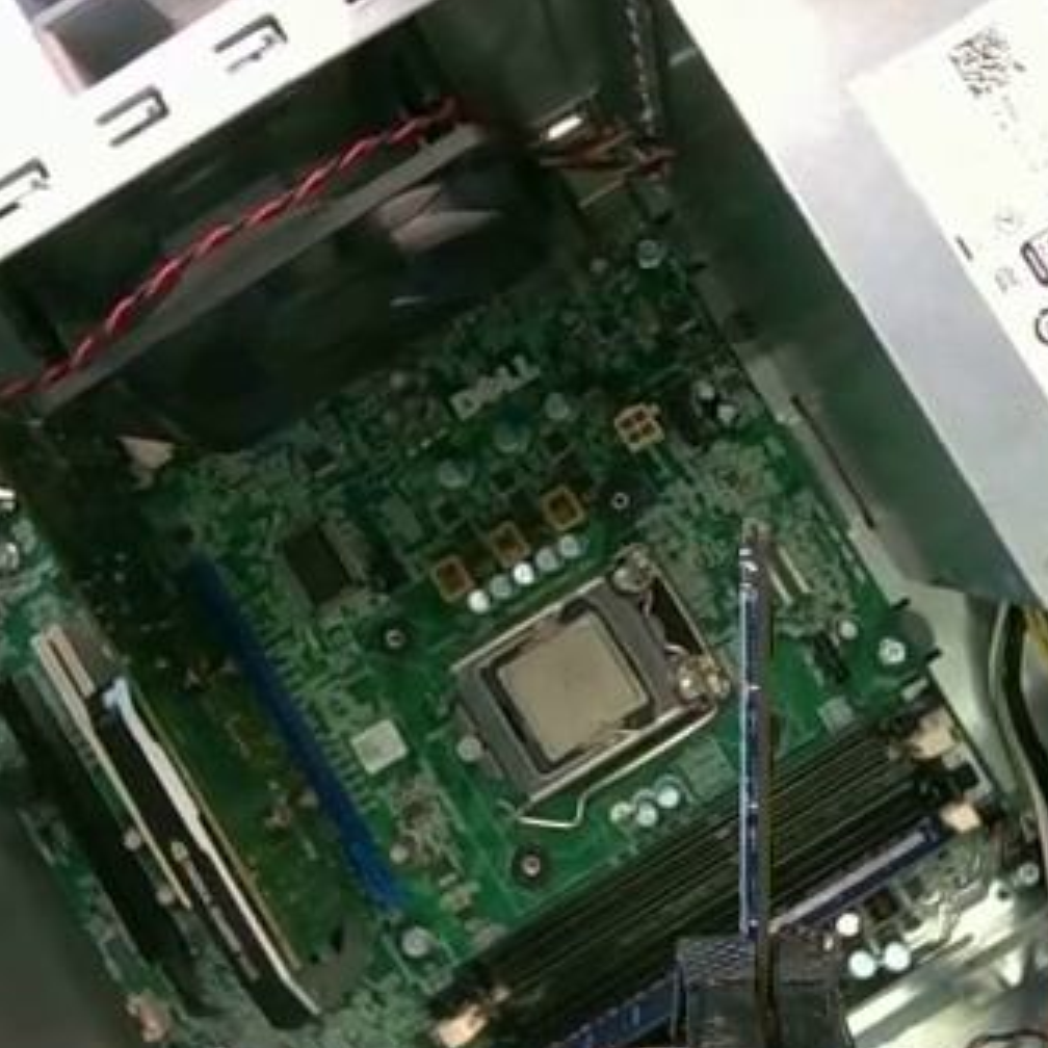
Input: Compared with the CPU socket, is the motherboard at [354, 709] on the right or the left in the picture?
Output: Left.
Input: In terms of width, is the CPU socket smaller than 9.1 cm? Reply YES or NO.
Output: YES.
